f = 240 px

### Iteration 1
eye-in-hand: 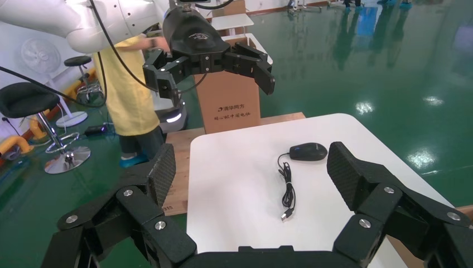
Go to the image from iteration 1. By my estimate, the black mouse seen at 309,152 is 71 cm from the camera.
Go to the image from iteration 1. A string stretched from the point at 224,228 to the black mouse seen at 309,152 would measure 33 cm.

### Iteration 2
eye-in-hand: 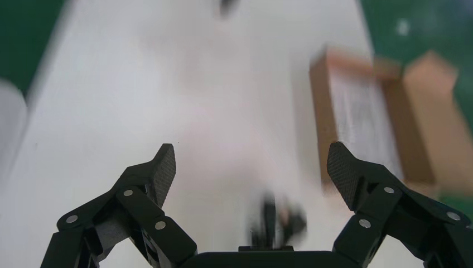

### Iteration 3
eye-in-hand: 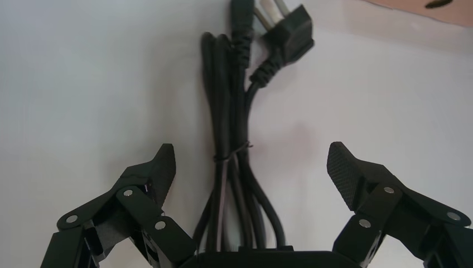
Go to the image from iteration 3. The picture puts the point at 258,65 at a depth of 17 cm.

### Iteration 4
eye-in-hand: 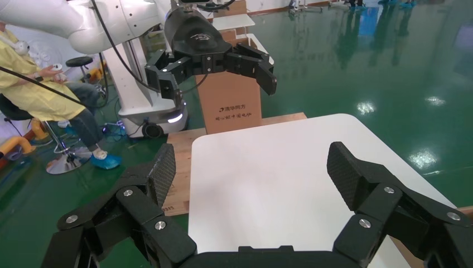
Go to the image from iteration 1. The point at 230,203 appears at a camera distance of 61 cm.
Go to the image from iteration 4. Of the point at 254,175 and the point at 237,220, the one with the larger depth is the point at 254,175.
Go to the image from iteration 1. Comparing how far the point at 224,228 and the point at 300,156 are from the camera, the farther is the point at 300,156.
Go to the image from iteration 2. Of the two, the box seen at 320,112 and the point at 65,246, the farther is the box seen at 320,112.
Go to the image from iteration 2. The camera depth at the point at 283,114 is 40 cm.
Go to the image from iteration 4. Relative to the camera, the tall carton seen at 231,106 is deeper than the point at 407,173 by 112 cm.
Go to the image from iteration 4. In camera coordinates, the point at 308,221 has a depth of 55 cm.
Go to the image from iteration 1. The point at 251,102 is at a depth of 177 cm.
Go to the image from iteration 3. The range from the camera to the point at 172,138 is 16 cm.
